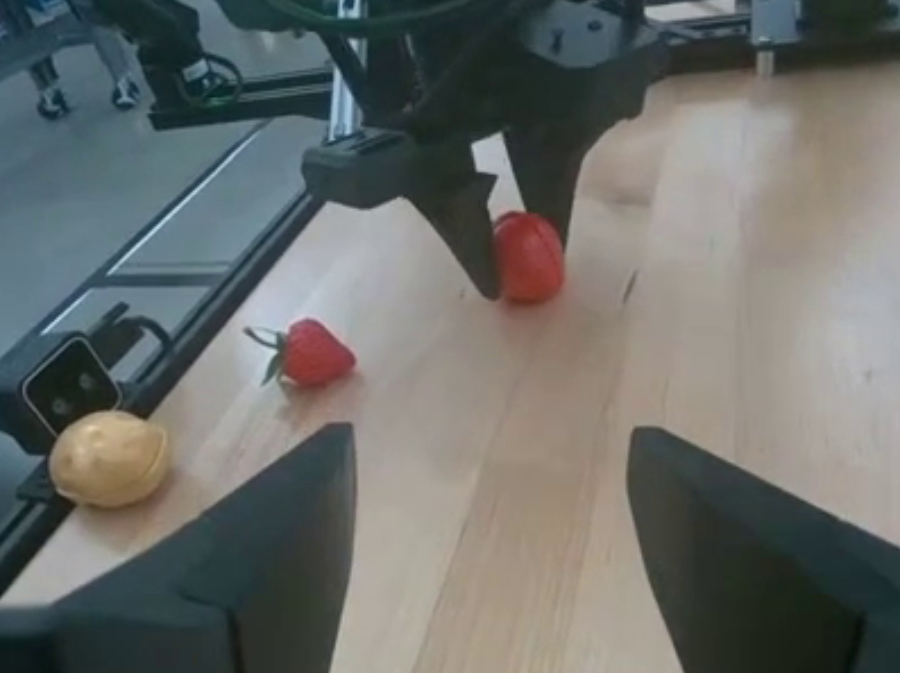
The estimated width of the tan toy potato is 5.1 centimetres.
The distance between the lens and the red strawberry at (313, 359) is 36.1 centimetres.
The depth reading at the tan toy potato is 31.8 centimetres.
